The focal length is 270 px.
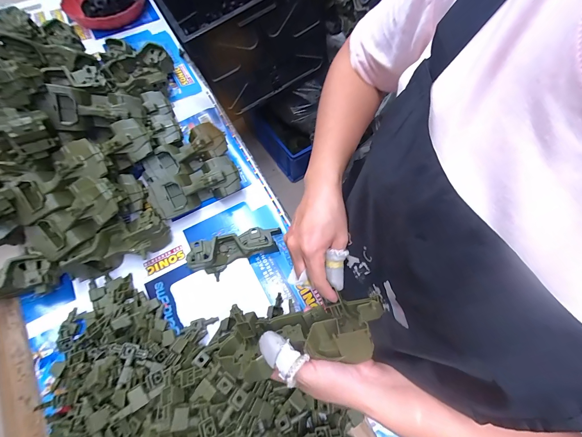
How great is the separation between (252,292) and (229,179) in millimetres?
356

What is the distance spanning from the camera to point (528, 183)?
0.138m

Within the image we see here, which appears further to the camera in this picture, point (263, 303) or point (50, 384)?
point (263, 303)

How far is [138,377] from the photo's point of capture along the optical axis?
38.7 cm

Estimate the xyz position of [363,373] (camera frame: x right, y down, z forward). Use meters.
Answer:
(0.069, 0.148, 0.255)

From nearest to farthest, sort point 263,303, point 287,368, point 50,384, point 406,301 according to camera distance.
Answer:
point 406,301 → point 287,368 → point 50,384 → point 263,303

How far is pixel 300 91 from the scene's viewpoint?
104.7 centimetres

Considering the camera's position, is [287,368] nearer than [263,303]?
Yes

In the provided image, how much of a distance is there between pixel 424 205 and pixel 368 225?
8.6 centimetres

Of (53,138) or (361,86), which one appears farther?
(53,138)

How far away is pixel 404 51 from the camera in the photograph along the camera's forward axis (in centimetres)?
26.6

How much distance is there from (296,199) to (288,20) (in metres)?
0.895

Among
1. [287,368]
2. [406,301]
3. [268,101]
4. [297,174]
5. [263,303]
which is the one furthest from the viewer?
[297,174]

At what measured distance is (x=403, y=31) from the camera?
0.832 feet

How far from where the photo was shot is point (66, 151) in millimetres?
445

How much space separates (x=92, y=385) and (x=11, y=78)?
0.472 meters

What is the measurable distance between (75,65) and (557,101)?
791mm

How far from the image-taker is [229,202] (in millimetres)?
589

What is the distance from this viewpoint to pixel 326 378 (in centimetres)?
24.7

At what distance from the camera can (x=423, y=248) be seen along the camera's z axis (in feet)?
0.566

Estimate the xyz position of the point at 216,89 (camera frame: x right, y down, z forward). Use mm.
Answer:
(-245, -427, 881)

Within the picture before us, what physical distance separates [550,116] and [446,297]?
109 millimetres

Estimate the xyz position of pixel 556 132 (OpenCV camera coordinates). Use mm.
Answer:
(130, -42, 131)
